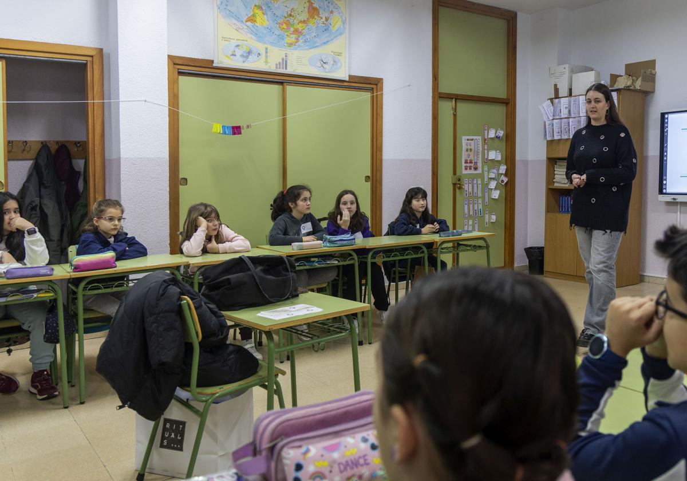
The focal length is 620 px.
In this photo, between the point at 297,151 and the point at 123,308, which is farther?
the point at 297,151

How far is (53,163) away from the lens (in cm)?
538

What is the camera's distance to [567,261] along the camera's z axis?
273 inches

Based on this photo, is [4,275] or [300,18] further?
[300,18]

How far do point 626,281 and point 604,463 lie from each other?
6291 mm

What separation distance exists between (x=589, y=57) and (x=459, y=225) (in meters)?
2.51

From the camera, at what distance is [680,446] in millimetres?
871

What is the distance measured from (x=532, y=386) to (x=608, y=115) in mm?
4032

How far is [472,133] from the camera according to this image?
711 centimetres

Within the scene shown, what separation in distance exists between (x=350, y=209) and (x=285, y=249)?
0.91 m

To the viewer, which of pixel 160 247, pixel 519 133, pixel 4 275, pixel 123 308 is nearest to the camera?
pixel 123 308

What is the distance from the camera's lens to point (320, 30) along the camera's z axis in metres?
5.72

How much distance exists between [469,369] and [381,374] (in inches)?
4.1

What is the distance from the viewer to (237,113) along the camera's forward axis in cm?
537

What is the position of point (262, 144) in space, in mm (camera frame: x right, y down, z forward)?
(-722, -855, 5535)

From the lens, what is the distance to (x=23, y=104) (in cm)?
546

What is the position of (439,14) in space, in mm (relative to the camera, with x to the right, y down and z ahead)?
(1038, -2436, 6680)

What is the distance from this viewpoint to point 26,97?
546 cm

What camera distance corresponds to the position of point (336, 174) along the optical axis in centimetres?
601

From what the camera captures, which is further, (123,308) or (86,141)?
(86,141)

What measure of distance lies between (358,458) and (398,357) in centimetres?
66

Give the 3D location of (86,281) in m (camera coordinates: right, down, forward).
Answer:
(-1.37, 0.22, 3.32)

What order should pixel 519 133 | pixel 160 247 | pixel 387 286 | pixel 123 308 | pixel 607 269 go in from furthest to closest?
pixel 519 133, pixel 387 286, pixel 160 247, pixel 607 269, pixel 123 308
